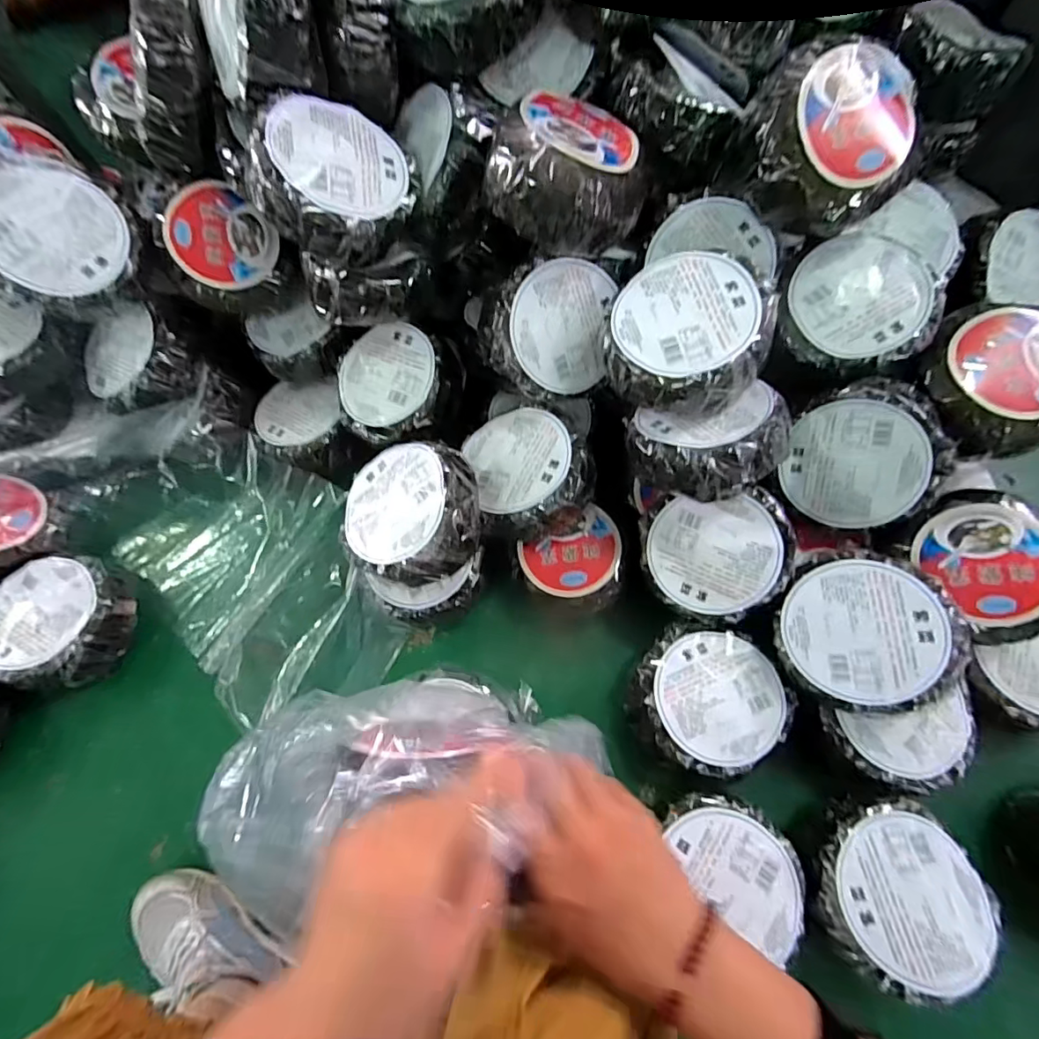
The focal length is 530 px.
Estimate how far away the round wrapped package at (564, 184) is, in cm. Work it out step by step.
Endpoints: (554, 93), (554, 257)
Actual size ≈ 18.9 cm
Size in the image = 257 - 93 = 164 px
Distance from the camera = focal length · actual size / size in the image = 530 · 18.9 / 164 = 61.1 cm
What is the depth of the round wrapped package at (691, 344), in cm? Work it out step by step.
Endpoints: (604, 331), (774, 331)
Actual size ≈ 19.4 cm
Size in the image = 774 - 604 = 170 px
Distance from the camera = focal length · actual size / size in the image = 530 · 19.4 / 170 = 60.5 cm
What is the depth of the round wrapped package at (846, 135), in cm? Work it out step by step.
Endpoints: (831, 37), (831, 236)
Actual size ≈ 22.5 cm
Size in the image = 236 - 37 = 199 px
Distance from the camera = focal length · actual size / size in the image = 530 · 22.5 / 199 = 59.9 cm
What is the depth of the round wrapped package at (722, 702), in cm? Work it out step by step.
Endpoints: (630, 702), (793, 702)
Actual size ≈ 20.8 cm
Size in the image = 793 - 630 = 163 px
Distance from the camera = focal length · actual size / size in the image = 530 · 20.8 / 163 = 67.6 cm
